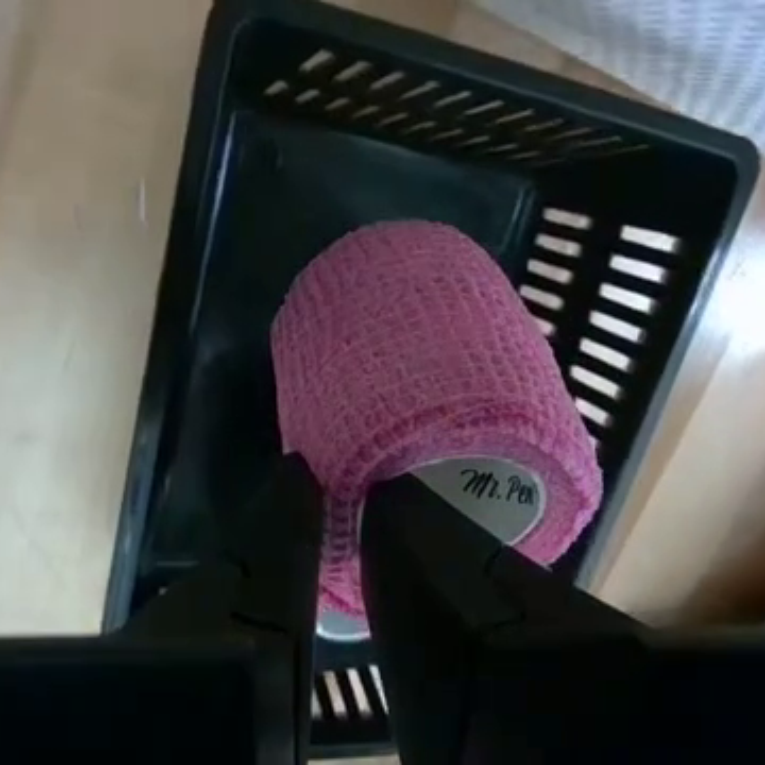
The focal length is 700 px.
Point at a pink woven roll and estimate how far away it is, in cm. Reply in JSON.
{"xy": [419, 381], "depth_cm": 9.8}
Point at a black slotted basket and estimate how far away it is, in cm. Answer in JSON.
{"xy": [362, 124], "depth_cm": 15.8}
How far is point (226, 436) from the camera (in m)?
0.189
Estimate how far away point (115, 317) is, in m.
0.172
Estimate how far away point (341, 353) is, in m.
0.108
